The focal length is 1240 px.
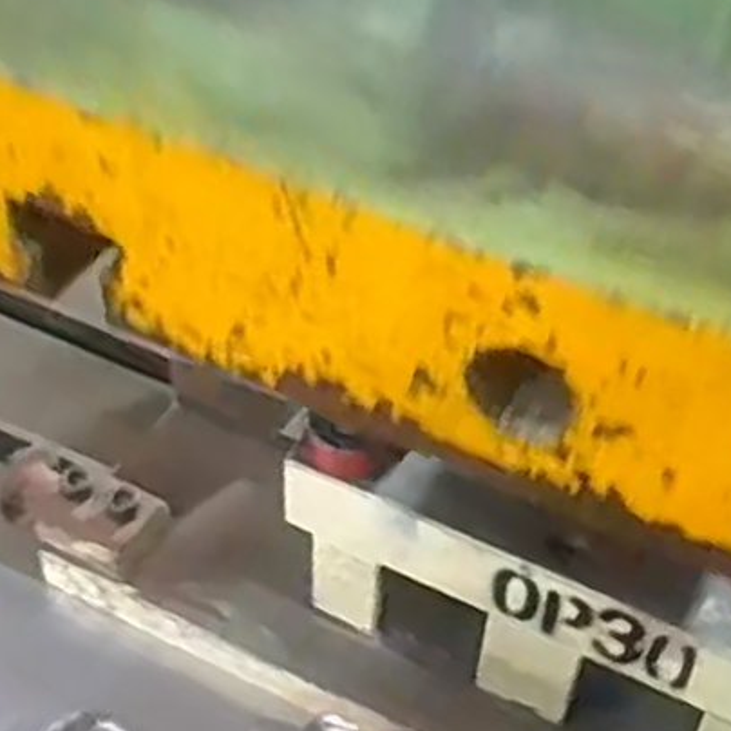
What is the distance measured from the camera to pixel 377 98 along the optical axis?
34.4cm

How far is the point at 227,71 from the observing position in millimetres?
348

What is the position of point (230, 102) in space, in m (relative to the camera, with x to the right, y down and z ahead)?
(-0.036, -0.071, 0.340)

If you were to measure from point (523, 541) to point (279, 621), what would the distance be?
0.141 meters

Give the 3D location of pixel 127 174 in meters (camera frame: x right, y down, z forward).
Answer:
(-0.066, -0.053, 0.349)

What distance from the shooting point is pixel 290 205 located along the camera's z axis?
1.065 ft

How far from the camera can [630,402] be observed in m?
0.310

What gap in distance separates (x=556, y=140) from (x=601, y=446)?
0.081m

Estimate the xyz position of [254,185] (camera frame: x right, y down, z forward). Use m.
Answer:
(-0.029, -0.046, 0.326)

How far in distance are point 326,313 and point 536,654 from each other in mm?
306

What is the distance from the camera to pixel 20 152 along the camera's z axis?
36.5 cm

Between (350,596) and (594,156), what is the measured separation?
35.4cm

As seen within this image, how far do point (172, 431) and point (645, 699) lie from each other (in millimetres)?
318

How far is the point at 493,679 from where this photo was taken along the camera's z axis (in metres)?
0.622

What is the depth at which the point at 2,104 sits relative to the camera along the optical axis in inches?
14.05

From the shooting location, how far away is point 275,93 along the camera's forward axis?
1.125ft

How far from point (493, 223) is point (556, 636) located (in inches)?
12.50

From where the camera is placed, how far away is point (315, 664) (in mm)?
639
